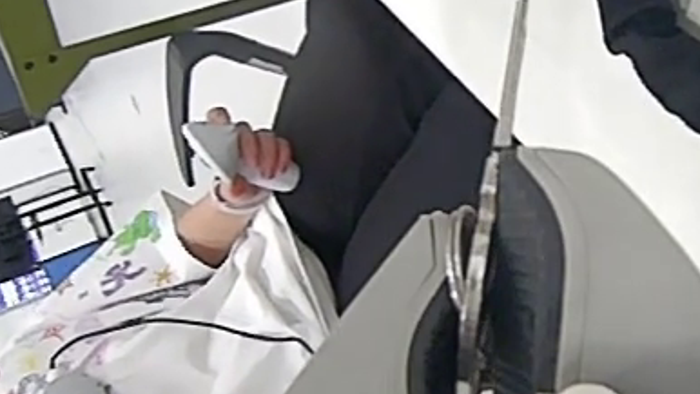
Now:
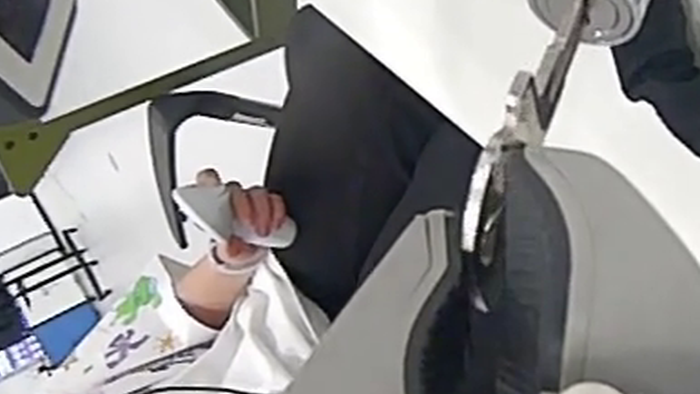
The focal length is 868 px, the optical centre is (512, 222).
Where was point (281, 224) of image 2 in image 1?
[286, 168]
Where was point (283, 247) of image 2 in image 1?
[285, 192]
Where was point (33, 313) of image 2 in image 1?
[44, 247]
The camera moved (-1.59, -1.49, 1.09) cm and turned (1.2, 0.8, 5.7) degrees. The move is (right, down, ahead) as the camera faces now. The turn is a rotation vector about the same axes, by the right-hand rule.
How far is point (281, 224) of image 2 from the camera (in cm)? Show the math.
In image 1: (286, 168)
Lens distortion: small
With the camera's turn undone = (286, 168) rotated by (-1.2, -0.8, -5.7) degrees = (270, 209)
Disparity in y = 209 − 224 = -15 px
Pixels from centre = 209 − 222 = -13 px
Depth = (focal length × move down − pixels from centre × move ahead) ÷ disparity = (868 × (-1.49) − (-13) × 1.09) ÷ (-15) = (-1293.32 − (-14.17)) ÷ (-15) = -1279.15 ÷ (-15) = 85.3 cm
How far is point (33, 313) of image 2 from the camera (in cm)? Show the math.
In image 1: (44, 247)
Lens distortion: small
With the camera's turn undone = (44, 247) rotated by (-1.2, -0.8, -5.7) degrees = (33, 313)
Disparity in x = 33 − 33 = 0 px, too small to triangulate
Estimated depth ≈ 494.5 cm
